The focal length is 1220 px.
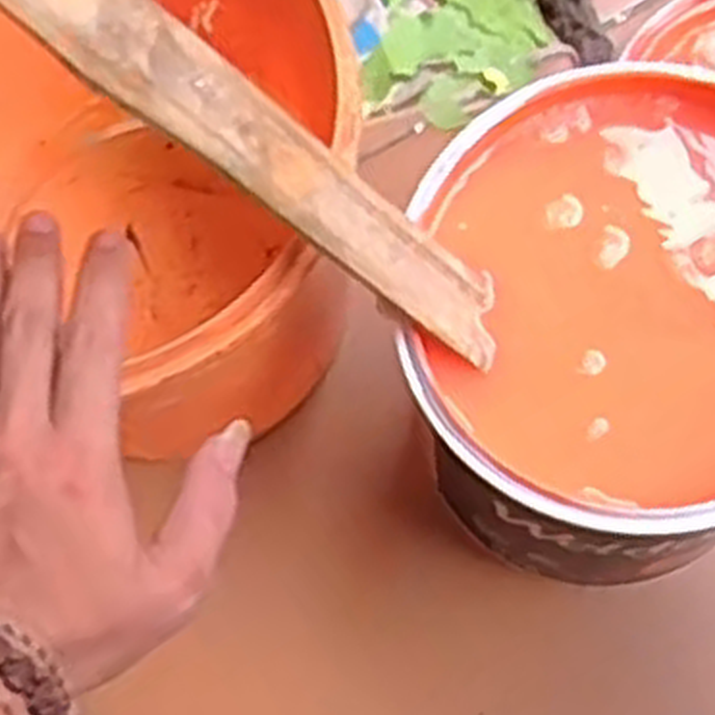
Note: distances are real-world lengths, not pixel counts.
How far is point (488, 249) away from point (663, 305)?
0.07m

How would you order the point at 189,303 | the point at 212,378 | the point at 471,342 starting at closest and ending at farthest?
the point at 471,342
the point at 212,378
the point at 189,303

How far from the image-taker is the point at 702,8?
66.6cm

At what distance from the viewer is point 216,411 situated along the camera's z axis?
582mm

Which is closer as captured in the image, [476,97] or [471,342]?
[471,342]

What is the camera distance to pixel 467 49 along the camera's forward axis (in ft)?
2.22

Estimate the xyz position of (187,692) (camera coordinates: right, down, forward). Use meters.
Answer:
(-0.082, 0.163, 0.589)

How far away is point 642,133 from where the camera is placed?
0.47m

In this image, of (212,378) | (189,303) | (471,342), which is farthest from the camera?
(189,303)

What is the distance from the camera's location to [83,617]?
368 millimetres

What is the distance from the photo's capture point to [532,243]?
18.52 inches

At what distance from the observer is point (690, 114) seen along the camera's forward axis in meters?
0.47

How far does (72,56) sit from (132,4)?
0.03 meters

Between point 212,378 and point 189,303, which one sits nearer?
point 212,378

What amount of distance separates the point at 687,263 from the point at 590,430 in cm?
7.7

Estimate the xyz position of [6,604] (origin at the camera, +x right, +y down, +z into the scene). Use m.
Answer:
(-0.104, 0.073, 0.364)

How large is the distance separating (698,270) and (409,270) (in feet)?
0.37

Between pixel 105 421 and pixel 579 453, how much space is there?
0.17 m

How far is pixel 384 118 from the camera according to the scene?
0.67m

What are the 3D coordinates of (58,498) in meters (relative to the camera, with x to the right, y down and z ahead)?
(-0.089, 0.042, 0.369)

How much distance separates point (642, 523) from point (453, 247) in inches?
4.99

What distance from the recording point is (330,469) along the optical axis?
602 millimetres

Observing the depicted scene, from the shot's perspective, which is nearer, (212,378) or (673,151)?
(673,151)
